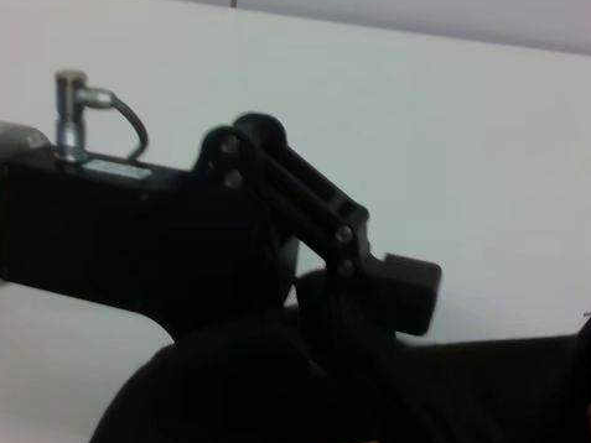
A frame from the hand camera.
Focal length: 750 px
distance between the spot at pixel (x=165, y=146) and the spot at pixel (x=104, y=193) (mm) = 233
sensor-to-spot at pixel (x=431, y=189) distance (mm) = 471
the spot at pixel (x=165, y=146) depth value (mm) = 457
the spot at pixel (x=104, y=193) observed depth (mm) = 228
